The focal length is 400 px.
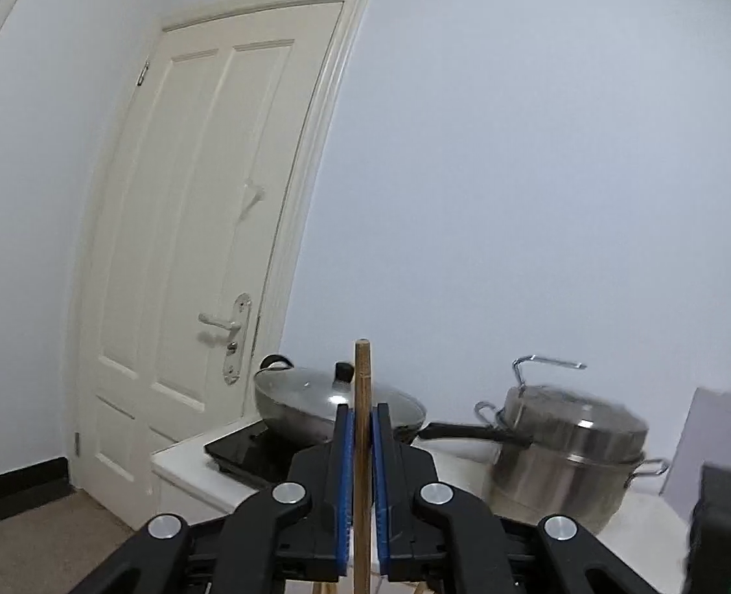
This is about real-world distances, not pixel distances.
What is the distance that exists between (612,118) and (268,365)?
1.037 m

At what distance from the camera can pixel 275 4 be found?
43.11 inches

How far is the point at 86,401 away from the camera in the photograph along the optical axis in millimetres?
1257

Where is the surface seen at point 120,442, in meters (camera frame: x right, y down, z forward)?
(-0.895, 0.521, 1.196)

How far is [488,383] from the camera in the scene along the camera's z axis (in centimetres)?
87.9

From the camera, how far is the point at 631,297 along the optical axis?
0.794m

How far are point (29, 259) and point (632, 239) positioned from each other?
1.870 m

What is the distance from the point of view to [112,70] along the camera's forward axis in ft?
3.867

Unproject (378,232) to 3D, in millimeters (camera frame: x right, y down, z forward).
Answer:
(31, -156, 966)

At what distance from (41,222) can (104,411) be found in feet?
2.437

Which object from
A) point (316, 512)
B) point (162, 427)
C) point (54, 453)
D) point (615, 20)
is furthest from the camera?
point (54, 453)

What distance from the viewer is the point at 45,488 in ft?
3.731

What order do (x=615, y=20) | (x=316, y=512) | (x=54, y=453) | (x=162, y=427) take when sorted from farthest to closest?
(x=54, y=453), (x=162, y=427), (x=615, y=20), (x=316, y=512)

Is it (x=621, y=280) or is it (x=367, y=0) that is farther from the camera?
(x=367, y=0)

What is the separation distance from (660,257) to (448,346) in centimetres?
57.9

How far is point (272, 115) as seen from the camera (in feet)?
3.491

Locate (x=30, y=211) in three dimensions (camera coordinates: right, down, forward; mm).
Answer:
(-1190, -322, 1031)

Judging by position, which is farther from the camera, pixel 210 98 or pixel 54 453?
pixel 54 453

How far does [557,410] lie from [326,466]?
56.2cm

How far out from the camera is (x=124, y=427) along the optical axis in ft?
3.904

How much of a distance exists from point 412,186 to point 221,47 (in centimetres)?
89.0

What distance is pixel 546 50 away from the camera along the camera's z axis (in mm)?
862

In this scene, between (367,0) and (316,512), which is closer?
(316,512)
